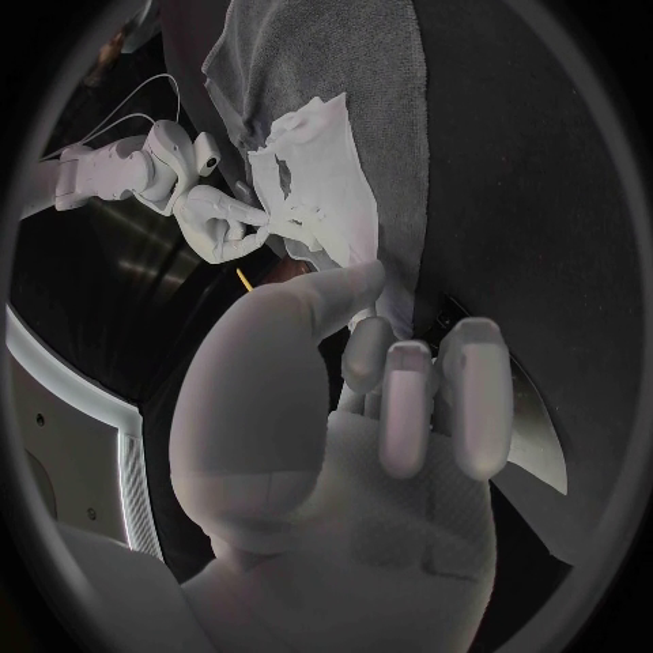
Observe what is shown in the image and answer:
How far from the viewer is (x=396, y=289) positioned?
15.6 cm

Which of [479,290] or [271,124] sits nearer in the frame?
[479,290]

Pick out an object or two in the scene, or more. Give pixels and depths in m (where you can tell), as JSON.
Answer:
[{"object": "mat", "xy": [354, 55]}, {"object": "mask", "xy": [320, 177], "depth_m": 0.142}]

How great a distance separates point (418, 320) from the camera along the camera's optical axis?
0.509 ft

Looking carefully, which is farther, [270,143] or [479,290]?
[270,143]

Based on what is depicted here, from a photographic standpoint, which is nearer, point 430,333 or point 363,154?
point 363,154

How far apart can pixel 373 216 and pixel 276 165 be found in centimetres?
13.4

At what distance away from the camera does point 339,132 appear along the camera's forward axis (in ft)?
0.320

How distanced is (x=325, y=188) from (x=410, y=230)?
3.26 inches

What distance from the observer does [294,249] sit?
0.348 m

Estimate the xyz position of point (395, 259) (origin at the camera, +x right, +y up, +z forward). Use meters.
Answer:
(0.050, 0.042, 0.135)

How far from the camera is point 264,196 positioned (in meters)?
0.244

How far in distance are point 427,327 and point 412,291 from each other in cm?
3.1

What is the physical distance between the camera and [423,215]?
91mm

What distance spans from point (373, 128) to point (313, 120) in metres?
0.052

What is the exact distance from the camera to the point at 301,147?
0.427 feet

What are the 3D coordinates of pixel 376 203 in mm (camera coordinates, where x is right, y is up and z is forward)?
(32, 69, 116)

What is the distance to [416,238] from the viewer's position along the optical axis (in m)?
0.106
